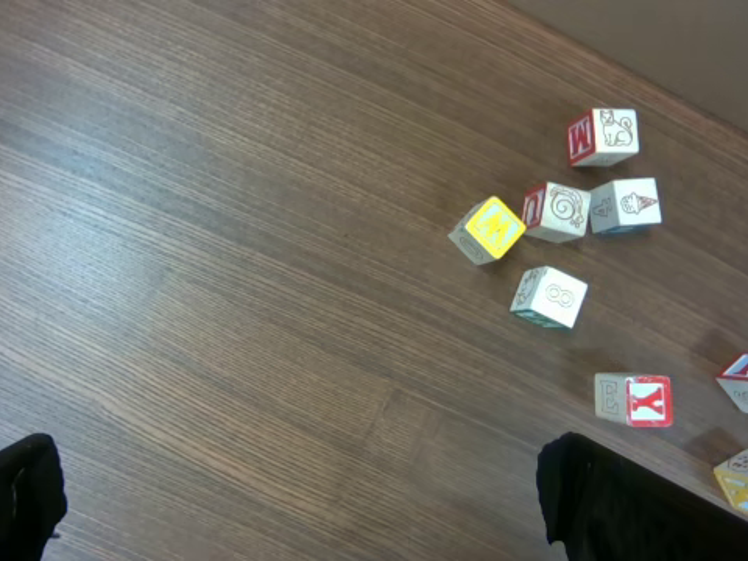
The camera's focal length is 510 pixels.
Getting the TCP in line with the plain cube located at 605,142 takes 8 inches right and 0 inches up.
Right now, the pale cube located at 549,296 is 10 inches from the gripper tips.
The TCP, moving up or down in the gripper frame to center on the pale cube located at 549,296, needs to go 3 inches down.
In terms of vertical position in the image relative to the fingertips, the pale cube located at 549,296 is further up.
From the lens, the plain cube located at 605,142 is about 13 inches away.
